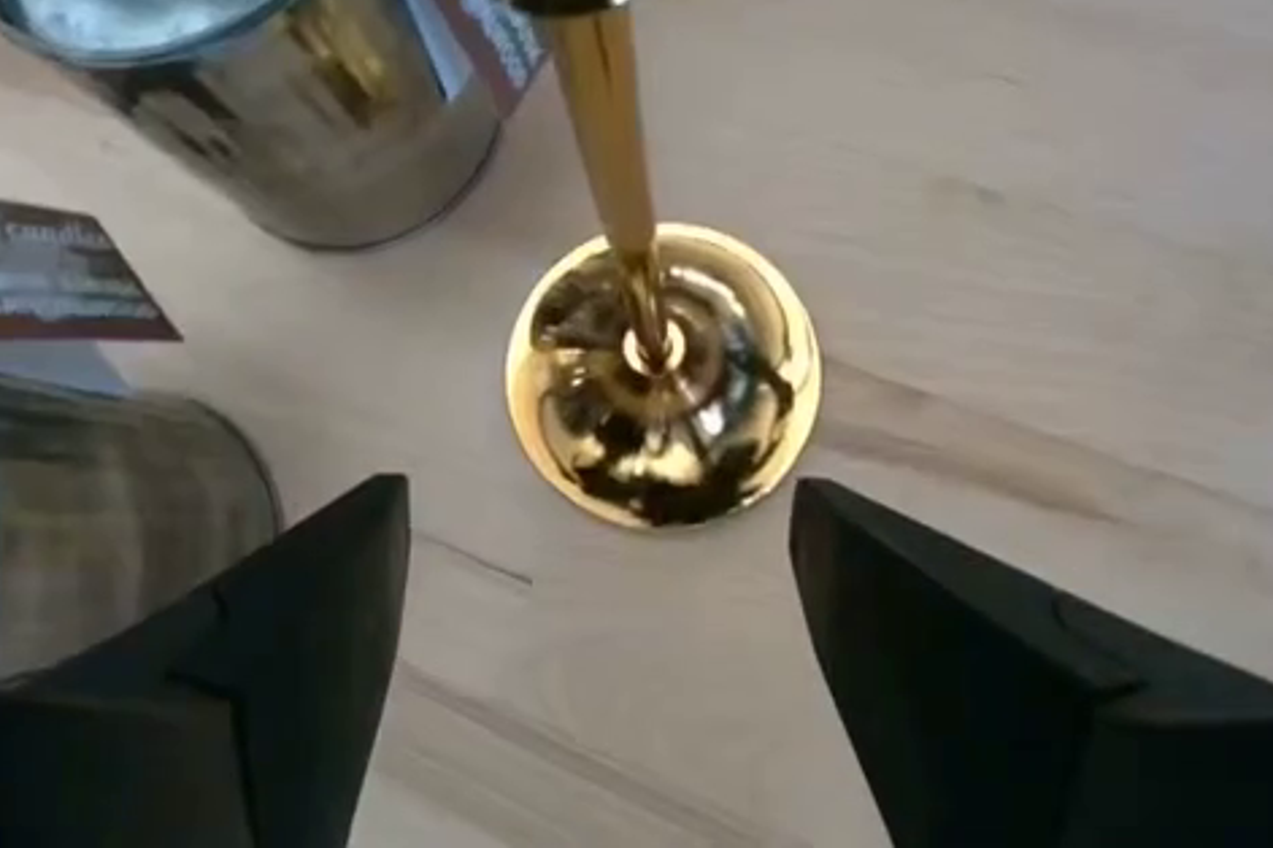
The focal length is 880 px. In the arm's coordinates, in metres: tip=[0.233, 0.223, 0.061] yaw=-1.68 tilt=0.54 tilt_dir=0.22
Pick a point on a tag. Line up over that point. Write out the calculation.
Tag: at (6, 263)
Spot straight below the gripper: (647, 500)
Offset right in the image ≈ -0.101 m
Offset up in the image ≈ 0.038 m
Image right, in the arm's axes = (cos(yaw), sin(yaw)) = (cos(-1.68), sin(-1.68)) = (-0.109, -0.994)
Image up, in the arm's axes = (-sin(yaw), cos(yaw)) = (0.994, -0.109)
Move = offset right × image right + offset up × image up = -0.101 × (-0.109, -0.994) + 0.038 × (0.994, -0.109) = (0.049, 0.096) m
Goal = tip + move = (0.233, 0.223) + (0.049, 0.096) = (0.282, 0.319) m
Length of the move = √(0.049² + 0.096²) = 0.108 m
Lined up already (within 0.02 m)? 0.108 ≥ 0.02, so no
